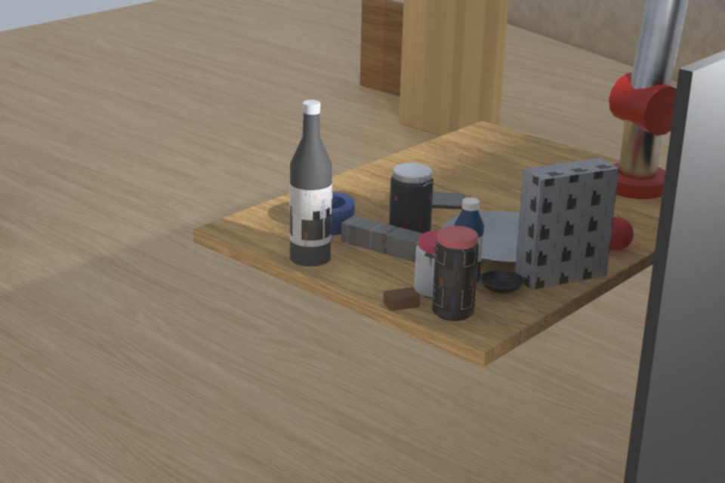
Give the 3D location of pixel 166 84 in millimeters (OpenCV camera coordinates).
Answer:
(-924, -743, 5786)

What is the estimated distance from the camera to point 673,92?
2.514 metres

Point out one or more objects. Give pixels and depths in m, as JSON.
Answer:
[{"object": "jar", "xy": [411, 197], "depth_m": 2.329}, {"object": "box", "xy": [380, 238], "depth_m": 2.294}]

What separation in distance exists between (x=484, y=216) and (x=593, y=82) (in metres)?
3.732

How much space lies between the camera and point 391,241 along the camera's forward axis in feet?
7.488

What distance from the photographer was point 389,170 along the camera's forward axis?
2707mm

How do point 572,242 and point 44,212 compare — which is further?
point 44,212

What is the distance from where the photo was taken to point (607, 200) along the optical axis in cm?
216.8

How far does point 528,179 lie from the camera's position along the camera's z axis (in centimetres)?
212.8

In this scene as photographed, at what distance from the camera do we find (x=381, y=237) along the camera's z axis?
229.1 centimetres

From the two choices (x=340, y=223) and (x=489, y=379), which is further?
(x=489, y=379)

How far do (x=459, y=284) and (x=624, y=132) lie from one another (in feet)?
2.454

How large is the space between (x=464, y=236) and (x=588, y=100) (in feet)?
12.637

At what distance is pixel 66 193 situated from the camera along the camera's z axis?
4.511 meters

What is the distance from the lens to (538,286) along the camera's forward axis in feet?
7.148

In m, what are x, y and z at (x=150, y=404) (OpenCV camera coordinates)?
(-0.553, 0.425, 3.200)

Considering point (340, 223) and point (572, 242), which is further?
point (340, 223)

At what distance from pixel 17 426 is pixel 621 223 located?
1.641 meters
